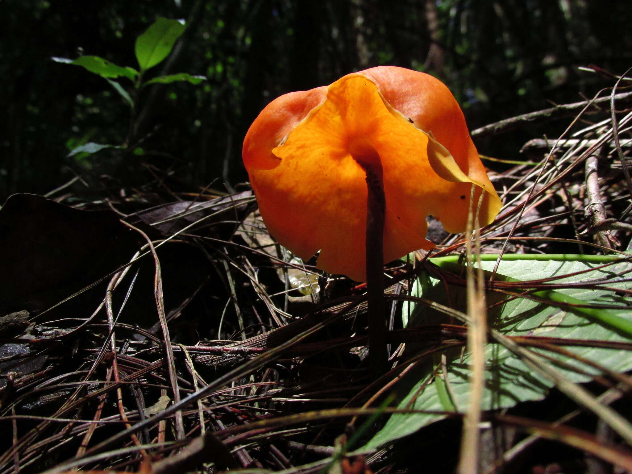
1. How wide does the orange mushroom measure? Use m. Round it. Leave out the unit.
0.04
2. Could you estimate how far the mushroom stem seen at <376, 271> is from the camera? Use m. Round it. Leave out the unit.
0.07
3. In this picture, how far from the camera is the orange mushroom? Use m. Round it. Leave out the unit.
0.08
